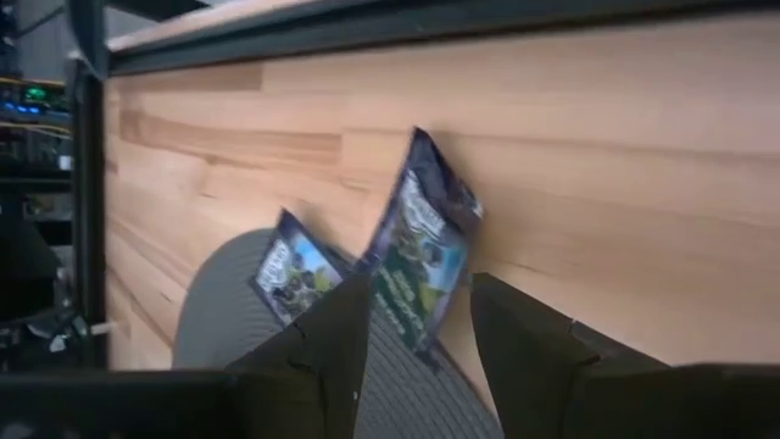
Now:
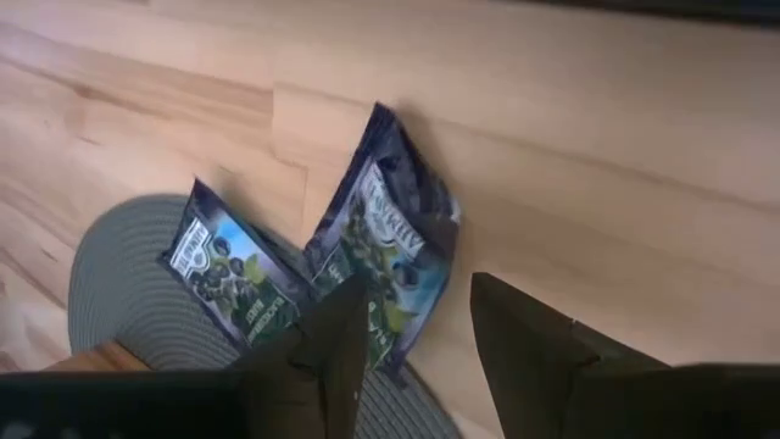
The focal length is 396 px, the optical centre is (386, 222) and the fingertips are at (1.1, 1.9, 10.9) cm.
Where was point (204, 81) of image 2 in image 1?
[293, 136]
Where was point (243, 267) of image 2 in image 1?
[313, 279]
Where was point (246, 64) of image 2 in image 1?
[325, 118]
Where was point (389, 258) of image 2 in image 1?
[420, 241]
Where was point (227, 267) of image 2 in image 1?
[300, 280]
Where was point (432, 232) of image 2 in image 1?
[454, 216]
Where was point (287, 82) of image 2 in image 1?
[351, 126]
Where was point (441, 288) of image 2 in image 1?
[463, 265]
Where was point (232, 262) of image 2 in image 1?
[304, 275]
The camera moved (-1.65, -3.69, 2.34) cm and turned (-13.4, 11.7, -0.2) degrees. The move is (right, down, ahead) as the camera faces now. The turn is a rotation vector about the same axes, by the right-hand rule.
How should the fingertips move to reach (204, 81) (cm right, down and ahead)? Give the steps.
In image 1: (293, 136)
Lens distortion: small
Corrected for the turn = (293, 136) rotated by (13.4, -11.7, 0.2) degrees = (189, 20)
Shift in y = 20 - 81 = -61 px
Pixels from centre = 20 - 222 = -202 px
Depth = (focal length * move down - pixels from centre * move ahead) / shift = (396 * (-3.69) - (-202) * 2.34) / (-61) = (-1461.24 - (-472.68)) / (-61) = -988.56 / (-61) = 16.2 cm
Right of the camera = (x - centre x) * depth / focal length = (204 - 386) * 16.2 / 396 = -7.4 cm
Down from the camera = (y - centre y) * depth / focal length = (81 - 222) * 16.2 / 396 = -5.8 cm
From the fingertips = (right, down, depth) - fingertips = (-7.4, -5.8, 16.2) - (1.1, 1.9, 10.9) = (-8.5, -7.7, 5.3) cm
Between the fingers? no
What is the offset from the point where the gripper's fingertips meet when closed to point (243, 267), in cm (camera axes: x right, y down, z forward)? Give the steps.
In image 1: (313, 279)
Lens distortion: small
Corrected for the turn = (313, 279) rotated by (13.4, -11.7, 0.2) degrees = (225, 186)
Shift in y = 186 - 267 = -81 px
Pixels from centre = 186 - 222 = -36 px
Depth = (focal length * move down - pixels from centre * move ahead) / shift = (396 * (-3.69) - (-36) * 2.34) / (-81) = (-1461.24 - (-84.24)) / (-81) = -1377 / (-81) = 17.0 cm
Right of the camera = (x - centre x) * depth / focal length = (243 - 386) * 17.0 / 396 = -6.1 cm
Down from the camera = (y - centre y) * depth / focal length = (267 - 222) * 17.0 / 396 = 1.9 cm
From the fingertips = (right, down, depth) - fingertips = (-6.1, 1.9, 17.0) - (1.1, 1.9, 10.9) = (-7.2, 0.0, 6.1) cm
Between the fingers? no
